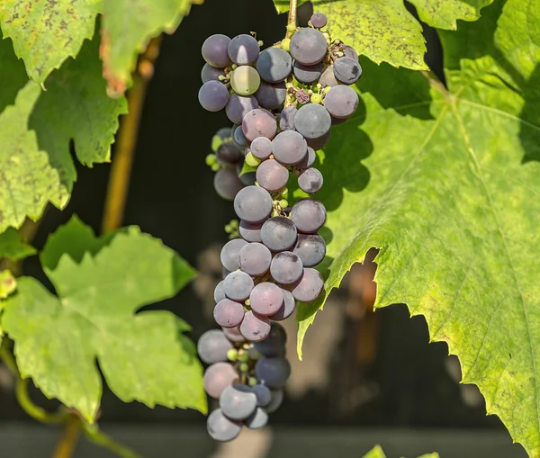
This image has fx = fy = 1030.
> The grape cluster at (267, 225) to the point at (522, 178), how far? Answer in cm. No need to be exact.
Approx. 15 centimeters
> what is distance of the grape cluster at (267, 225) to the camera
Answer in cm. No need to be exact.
Approx. 41 centimeters
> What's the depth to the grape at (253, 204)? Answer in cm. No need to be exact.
Approx. 41 centimeters
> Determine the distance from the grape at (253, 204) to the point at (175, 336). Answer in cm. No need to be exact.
Approx. 19 centimeters
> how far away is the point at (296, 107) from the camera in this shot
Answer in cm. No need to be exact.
Approx. 42 centimeters
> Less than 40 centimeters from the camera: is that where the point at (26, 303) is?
No
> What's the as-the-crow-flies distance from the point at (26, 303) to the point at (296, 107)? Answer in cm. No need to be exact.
Approx. 22 centimeters
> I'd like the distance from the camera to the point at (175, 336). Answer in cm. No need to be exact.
Approx. 58 centimeters
